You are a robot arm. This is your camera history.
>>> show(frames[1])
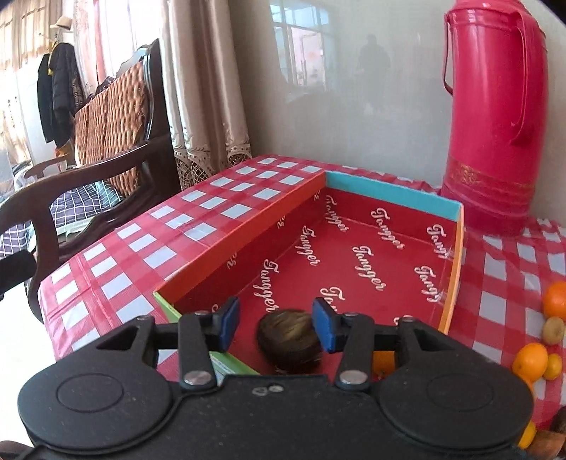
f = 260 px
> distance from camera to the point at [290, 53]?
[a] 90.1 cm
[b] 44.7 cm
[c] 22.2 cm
b
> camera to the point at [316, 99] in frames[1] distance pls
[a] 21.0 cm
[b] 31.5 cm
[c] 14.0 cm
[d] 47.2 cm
d
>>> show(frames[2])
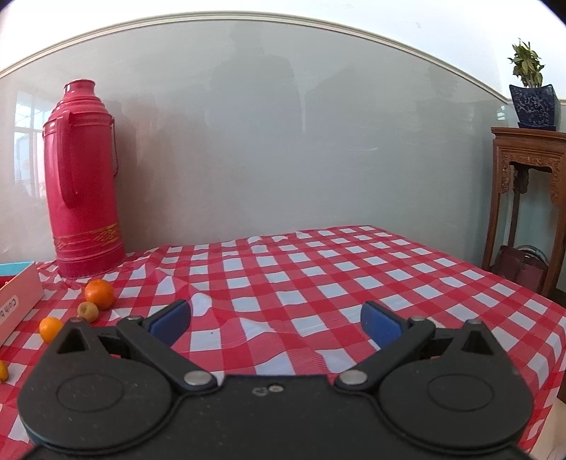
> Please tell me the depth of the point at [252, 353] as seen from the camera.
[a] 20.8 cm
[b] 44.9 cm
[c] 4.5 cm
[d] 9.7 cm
a
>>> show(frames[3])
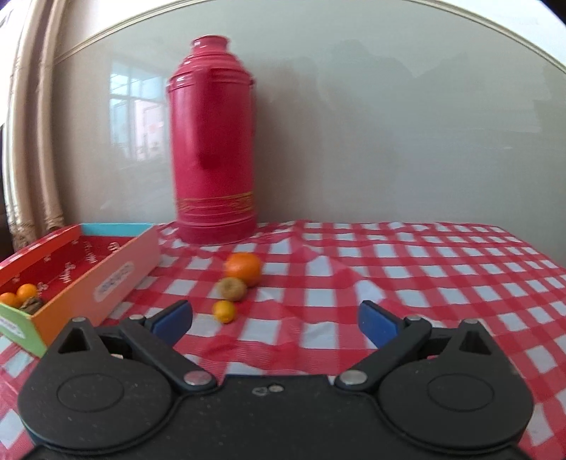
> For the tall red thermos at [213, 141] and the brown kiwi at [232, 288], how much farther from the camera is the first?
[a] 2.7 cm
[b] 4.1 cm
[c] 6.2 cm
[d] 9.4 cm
d
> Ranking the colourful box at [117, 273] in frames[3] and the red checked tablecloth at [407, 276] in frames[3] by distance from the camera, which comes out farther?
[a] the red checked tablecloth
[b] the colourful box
a
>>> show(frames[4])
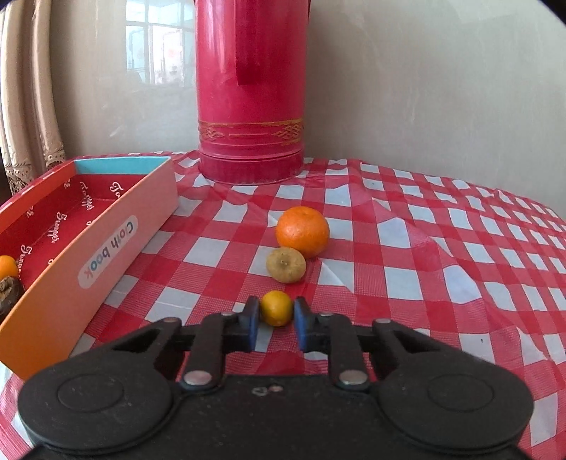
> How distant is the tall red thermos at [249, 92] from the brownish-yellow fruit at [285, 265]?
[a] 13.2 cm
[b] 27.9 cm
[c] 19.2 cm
c
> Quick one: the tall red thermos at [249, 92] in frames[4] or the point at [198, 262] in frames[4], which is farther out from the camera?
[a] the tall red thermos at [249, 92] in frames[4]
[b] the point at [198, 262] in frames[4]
a
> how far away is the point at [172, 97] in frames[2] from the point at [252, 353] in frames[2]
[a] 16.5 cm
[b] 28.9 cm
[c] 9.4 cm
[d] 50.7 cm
d
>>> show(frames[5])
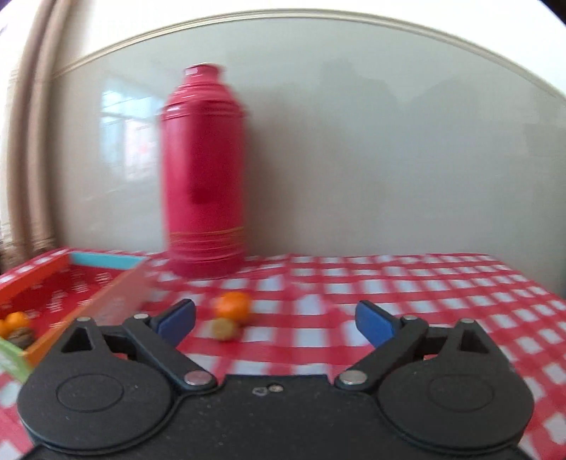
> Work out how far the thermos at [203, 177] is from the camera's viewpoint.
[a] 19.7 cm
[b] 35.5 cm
b
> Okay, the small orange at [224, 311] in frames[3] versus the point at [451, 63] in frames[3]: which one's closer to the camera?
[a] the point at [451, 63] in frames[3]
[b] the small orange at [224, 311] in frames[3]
b
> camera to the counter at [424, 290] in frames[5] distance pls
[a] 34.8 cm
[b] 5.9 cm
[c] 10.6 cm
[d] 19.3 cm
a
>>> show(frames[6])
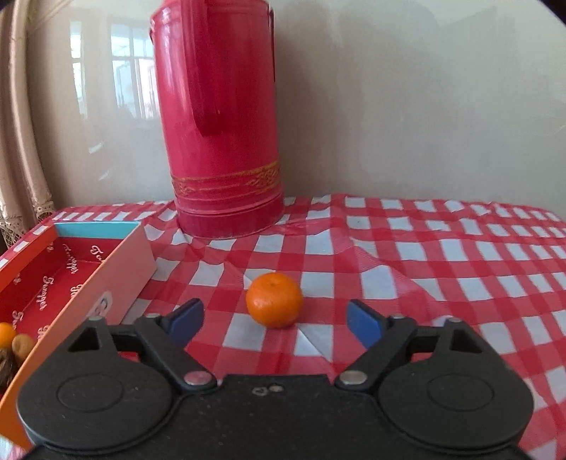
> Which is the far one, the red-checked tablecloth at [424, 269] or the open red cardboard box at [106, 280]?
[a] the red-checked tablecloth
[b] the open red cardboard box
a
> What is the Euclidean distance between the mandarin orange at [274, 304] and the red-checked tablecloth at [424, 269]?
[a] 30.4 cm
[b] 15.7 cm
b
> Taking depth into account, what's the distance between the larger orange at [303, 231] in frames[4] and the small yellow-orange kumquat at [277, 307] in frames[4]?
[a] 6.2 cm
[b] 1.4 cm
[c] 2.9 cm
a
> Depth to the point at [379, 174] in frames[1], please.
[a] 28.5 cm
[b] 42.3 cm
b
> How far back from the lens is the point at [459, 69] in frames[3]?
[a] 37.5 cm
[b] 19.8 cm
a
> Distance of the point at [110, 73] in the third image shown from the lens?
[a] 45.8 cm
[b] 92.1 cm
a
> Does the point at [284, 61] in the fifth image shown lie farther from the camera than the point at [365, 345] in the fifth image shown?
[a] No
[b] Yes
b
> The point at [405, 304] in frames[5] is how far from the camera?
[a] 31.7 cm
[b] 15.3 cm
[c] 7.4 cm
a
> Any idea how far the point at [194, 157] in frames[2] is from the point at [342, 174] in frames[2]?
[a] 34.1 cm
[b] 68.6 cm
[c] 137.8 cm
a
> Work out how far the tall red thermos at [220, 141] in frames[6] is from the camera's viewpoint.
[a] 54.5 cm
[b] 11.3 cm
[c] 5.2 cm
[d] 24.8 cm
d
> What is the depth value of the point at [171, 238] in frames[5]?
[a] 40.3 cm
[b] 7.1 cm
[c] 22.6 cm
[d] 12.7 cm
a
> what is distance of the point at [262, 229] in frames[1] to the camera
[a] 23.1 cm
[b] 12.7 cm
a
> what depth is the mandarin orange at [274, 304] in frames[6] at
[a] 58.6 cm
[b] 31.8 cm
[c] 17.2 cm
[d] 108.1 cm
c
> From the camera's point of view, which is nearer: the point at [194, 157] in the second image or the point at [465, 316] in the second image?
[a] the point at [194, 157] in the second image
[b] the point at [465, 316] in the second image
b
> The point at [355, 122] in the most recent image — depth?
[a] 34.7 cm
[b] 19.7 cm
a
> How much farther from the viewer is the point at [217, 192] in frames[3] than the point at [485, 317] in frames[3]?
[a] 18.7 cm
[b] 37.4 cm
a
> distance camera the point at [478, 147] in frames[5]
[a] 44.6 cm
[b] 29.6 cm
a
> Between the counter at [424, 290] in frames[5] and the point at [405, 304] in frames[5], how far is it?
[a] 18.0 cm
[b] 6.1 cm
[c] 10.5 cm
b
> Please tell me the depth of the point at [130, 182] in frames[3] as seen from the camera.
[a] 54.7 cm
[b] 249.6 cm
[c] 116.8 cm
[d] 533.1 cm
a
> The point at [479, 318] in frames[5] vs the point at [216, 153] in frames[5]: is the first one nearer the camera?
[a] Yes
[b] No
a
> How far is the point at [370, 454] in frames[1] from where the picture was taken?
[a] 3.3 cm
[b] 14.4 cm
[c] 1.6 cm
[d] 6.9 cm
a
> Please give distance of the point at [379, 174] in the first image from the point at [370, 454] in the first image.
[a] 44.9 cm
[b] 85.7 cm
a
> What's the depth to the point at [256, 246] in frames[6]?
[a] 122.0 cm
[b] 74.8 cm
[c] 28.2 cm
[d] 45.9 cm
c
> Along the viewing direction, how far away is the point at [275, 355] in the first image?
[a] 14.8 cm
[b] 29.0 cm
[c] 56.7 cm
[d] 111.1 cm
a
